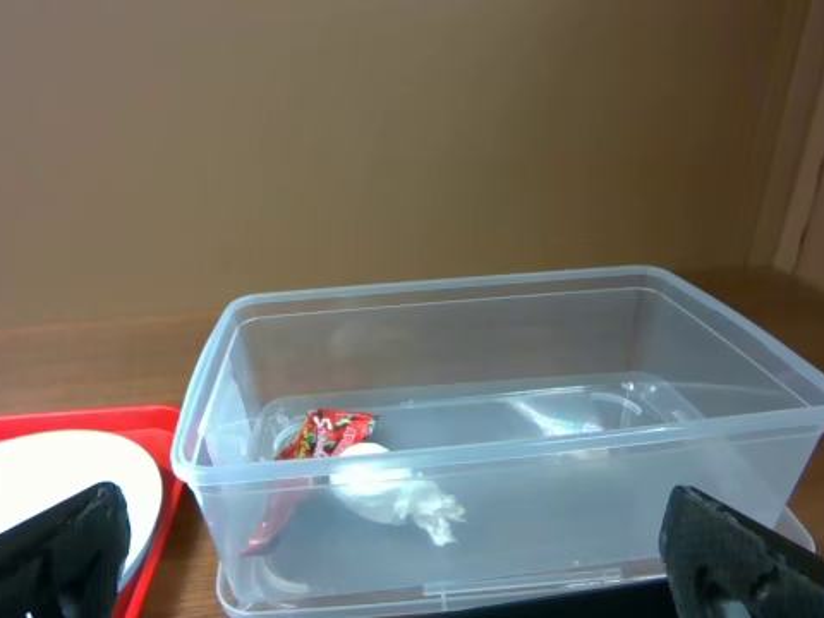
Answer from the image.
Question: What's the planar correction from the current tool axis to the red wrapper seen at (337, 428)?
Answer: The gripper should go 42mm left and 169mm down.

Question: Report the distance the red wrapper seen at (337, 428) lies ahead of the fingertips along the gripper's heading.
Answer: The red wrapper seen at (337, 428): 249mm.

